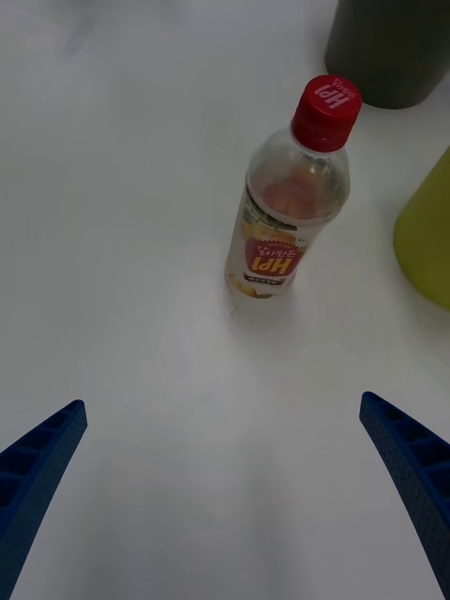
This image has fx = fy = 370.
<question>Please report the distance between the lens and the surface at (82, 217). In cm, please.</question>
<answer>35.5 centimeters</answer>
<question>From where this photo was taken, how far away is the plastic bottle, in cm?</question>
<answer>21.8 centimeters</answer>
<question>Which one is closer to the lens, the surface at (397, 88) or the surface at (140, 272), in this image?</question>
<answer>the surface at (140, 272)</answer>
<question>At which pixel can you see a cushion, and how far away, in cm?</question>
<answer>This photo doesn't show any cushion.</answer>
